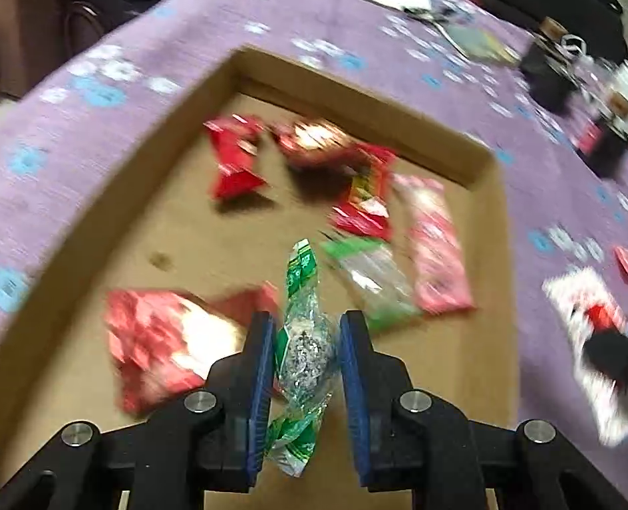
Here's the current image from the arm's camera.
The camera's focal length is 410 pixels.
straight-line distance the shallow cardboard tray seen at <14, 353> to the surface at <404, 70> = 39.1 cm.
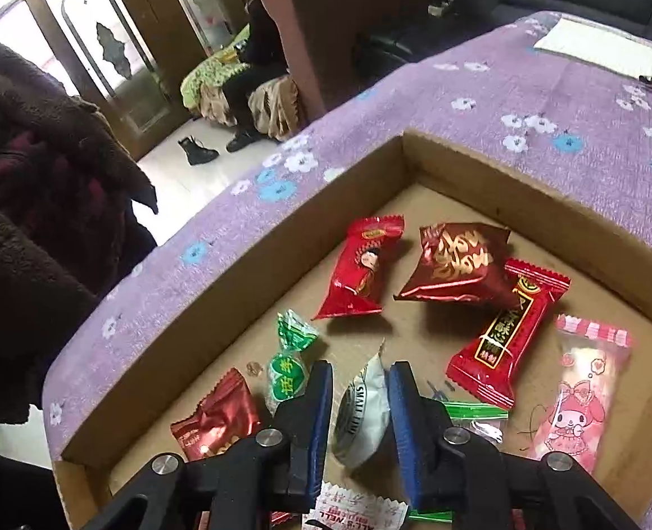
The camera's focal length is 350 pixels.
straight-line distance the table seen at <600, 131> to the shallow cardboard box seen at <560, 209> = 14.7 cm.
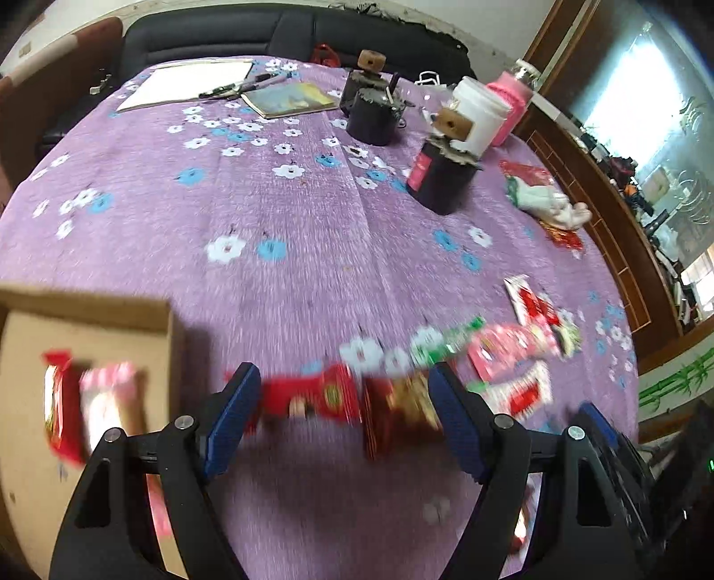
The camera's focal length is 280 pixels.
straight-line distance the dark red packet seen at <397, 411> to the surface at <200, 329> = 11.8 cm.
